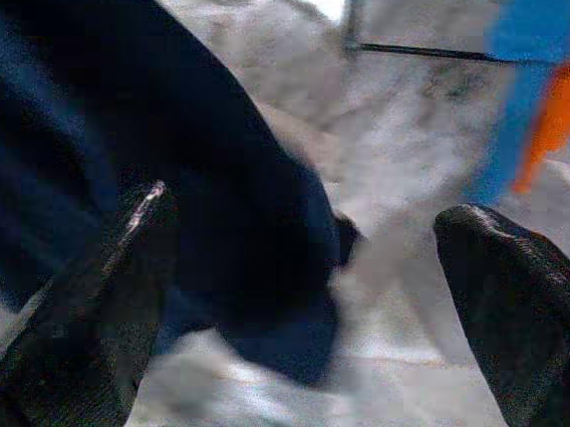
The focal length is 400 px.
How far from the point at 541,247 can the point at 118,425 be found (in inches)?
3.24

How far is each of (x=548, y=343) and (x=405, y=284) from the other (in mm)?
720

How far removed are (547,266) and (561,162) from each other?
993 mm

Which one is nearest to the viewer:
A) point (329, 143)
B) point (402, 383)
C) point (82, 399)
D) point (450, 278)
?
point (82, 399)

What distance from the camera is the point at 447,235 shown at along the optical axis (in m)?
0.101

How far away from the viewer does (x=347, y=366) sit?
67.9 cm

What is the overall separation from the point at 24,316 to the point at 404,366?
69.8 centimetres

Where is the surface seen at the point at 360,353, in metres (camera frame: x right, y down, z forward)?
(0.127, 0.238, 0.689)

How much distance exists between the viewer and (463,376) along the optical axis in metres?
0.658

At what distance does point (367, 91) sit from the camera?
3.452 feet

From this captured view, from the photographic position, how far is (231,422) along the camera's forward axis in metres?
0.650

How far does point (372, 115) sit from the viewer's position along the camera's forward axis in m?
0.997

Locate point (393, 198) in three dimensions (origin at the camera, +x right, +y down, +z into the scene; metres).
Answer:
(0.227, -0.032, 0.854)

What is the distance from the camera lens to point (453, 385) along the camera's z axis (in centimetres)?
65.2

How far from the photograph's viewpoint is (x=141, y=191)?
89 millimetres

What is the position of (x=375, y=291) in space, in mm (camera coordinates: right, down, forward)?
(166, 143, 749)

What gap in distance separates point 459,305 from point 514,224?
0.024m

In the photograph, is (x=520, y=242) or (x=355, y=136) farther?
(x=355, y=136)

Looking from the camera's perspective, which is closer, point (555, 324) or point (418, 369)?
point (555, 324)

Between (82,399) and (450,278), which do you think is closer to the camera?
(82,399)

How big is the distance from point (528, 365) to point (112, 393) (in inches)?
2.75

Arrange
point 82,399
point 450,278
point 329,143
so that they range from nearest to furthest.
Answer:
point 82,399, point 450,278, point 329,143

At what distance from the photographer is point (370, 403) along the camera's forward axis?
647mm
